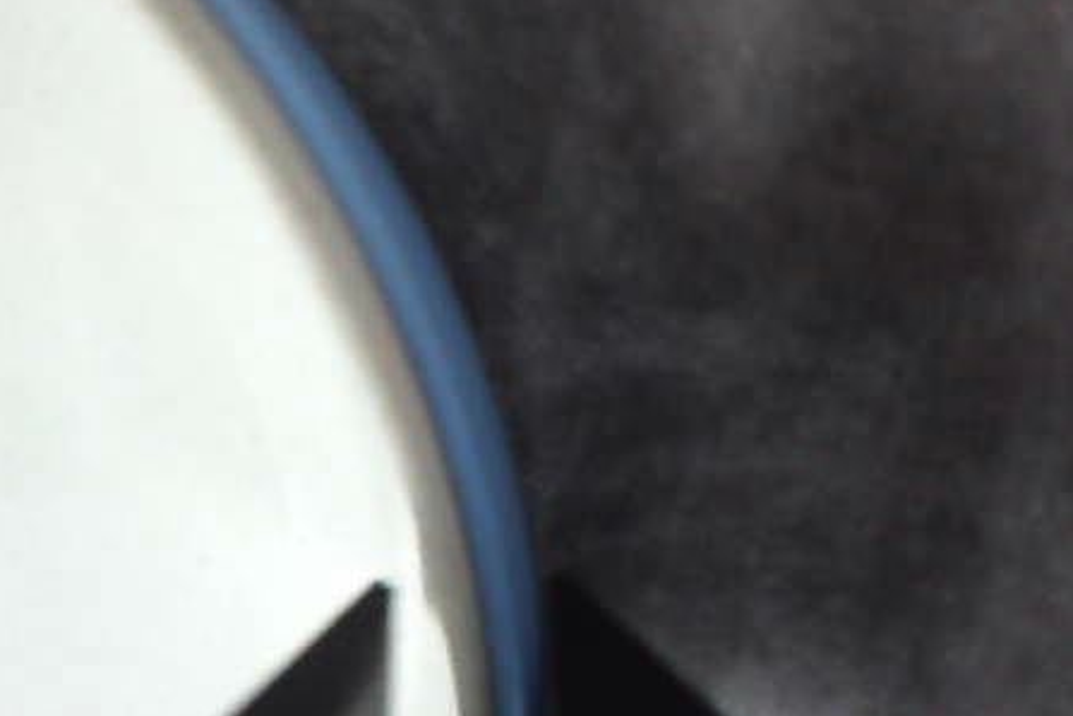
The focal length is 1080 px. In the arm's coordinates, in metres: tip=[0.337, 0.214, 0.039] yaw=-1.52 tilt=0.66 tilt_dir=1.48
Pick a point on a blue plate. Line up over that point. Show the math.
Blue plate: pixel (447, 371)
Where the gripper would land: (474, 614)
Error right in the picture: about -0.004 m
Error up in the picture: about 0.029 m
Picture right, in the arm's axes = (cos(yaw), sin(yaw)) = (cos(-1.52), sin(-1.52)) = (0.051, -0.999)
Picture up, in the arm's axes = (-sin(yaw), cos(yaw)) = (0.999, 0.051)
Move = error right * picture right + error up * picture up = -0.004 * (0.051, -0.999) + 0.029 * (0.999, 0.051) = (0.029, 0.005) m
New position = tip + move = (0.337, 0.214) + (0.029, 0.005) = (0.366, 0.219) m
Length of the move = sqrt(0.029^2 + 0.005^2) = 0.029 m
Lined up already (within 0.02 m)? 0.029 >= 0.02, so no
